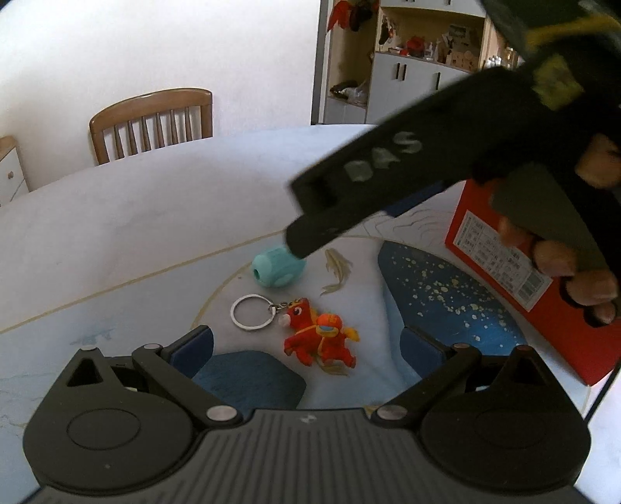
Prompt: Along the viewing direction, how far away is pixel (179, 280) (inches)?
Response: 8.0

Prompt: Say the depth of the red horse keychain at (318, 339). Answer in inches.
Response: 6.3

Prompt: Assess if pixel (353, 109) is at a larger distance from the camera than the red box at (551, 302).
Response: yes

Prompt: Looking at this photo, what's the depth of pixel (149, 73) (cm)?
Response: 77.2

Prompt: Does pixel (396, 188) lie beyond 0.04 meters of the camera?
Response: yes

